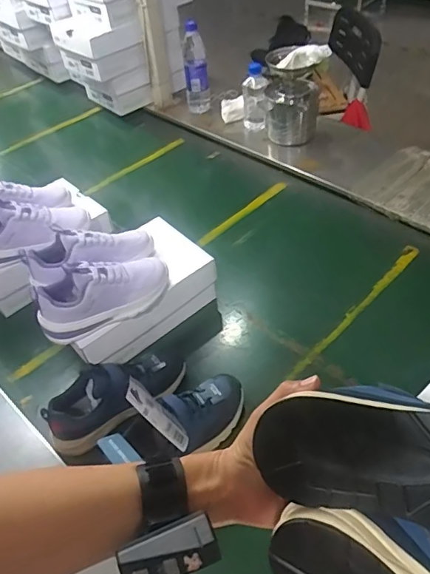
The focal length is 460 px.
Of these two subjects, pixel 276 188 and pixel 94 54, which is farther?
pixel 94 54

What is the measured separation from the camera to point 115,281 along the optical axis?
2.293ft

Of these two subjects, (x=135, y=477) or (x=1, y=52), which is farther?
(x=1, y=52)

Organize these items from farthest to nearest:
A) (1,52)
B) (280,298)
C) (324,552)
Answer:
(1,52)
(280,298)
(324,552)

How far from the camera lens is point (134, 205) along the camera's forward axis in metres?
1.35

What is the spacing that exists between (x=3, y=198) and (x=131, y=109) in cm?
65.0

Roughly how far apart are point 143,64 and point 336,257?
31.46 inches

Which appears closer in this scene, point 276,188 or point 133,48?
point 276,188

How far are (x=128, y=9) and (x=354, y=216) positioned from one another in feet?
2.58

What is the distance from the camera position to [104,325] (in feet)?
2.36

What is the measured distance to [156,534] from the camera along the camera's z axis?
342 millimetres

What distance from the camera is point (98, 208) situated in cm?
96.5

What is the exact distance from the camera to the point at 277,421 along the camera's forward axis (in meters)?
0.32

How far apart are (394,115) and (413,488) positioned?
2157mm

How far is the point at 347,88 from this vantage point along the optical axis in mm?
1662

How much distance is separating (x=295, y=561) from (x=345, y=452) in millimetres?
83

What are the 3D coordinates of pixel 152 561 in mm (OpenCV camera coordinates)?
(-43, 191, 328)

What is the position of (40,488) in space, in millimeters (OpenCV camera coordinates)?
(-129, 149, 351)

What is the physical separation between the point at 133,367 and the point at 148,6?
3.116 ft

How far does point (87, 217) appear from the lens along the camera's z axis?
0.86m

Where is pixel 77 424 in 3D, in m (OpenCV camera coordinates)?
(-0.192, 0.192, 0.661)

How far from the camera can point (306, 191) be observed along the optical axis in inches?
41.23

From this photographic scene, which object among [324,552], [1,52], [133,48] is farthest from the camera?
[1,52]
